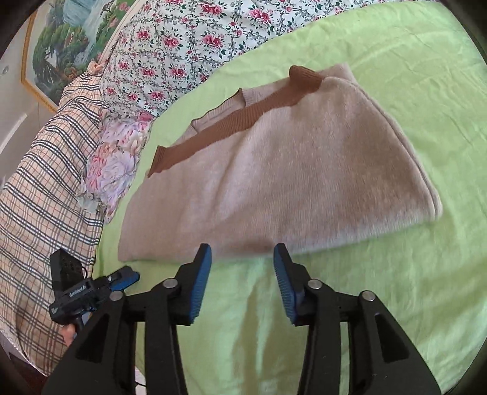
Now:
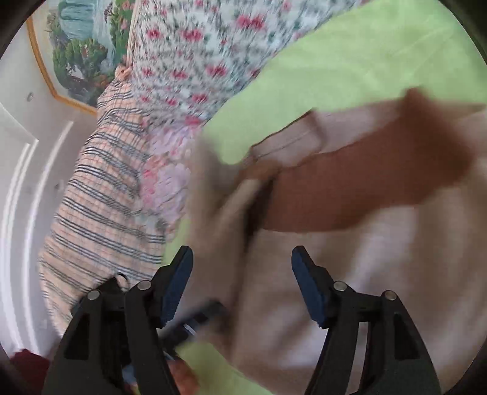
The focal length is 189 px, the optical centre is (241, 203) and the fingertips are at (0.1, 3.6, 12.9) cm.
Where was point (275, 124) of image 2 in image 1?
[213, 105]
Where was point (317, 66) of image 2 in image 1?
[248, 70]
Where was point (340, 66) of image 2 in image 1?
[262, 68]
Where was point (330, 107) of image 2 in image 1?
[251, 87]
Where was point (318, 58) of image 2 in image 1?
[250, 65]
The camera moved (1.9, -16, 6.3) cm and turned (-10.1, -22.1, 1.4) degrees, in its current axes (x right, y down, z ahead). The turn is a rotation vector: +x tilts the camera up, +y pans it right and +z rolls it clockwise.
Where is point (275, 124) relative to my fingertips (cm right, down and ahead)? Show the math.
Same point in image 1: (213, 105)
Lens distortion: too large to triangulate
Estimated depth: about 26.2 cm
Right of the camera: about 5.0 cm
Down from the camera: about -11.8 cm
From the fingertips = (right, down, depth) - fingertips = (5.0, -11.8, 26.2) - (0.1, 3.6, 12.9) = (4.9, -15.4, 13.3) cm
Would the fingertips close on that exact spot? no
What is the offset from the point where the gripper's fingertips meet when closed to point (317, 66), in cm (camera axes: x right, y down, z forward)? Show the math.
Same point in image 1: (248, 70)
Lens distortion: too large to triangulate
Estimated depth: about 18.9 cm
Right of the camera: about 10.3 cm
Down from the camera: about -18.5 cm
From the fingertips = (right, down, depth) - fingertips = (10.3, -18.5, 18.9) - (0.1, 3.6, 12.9) = (10.2, -22.1, 6.0) cm
Would the fingertips close on that exact spot? no
